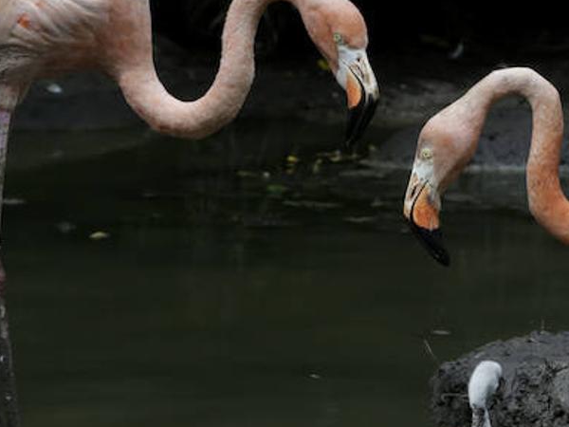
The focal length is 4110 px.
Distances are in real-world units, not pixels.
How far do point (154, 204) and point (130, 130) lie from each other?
3.75 m

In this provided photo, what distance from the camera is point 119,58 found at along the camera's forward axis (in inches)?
478

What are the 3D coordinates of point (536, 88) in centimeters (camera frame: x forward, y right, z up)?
(1141, 70, 35)

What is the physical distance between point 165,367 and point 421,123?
787 cm

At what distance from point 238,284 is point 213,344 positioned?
60.1 inches

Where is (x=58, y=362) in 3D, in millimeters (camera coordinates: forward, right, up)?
(13336, -732, -481)

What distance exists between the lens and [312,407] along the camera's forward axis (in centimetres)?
1235

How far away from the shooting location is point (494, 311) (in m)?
14.4

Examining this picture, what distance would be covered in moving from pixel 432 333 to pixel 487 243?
264 centimetres

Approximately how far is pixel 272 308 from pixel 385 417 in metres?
2.48

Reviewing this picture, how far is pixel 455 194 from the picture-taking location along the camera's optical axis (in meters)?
18.2

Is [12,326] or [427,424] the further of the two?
[12,326]

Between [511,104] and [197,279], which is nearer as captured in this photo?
[197,279]

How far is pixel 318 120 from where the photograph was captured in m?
22.0

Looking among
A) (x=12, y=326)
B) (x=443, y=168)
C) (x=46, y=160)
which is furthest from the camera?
(x=46, y=160)

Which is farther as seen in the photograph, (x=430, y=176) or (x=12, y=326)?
(x=12, y=326)

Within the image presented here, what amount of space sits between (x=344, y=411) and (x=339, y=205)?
18.3ft

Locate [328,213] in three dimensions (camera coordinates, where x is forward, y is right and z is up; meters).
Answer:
(17.45, 0.19, 0.00)

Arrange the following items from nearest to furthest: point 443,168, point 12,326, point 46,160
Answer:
point 443,168
point 12,326
point 46,160

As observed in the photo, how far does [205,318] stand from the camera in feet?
47.2

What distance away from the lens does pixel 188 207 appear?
58.2 feet

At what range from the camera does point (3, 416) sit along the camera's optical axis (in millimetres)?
11195

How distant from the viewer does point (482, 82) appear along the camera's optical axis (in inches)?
450
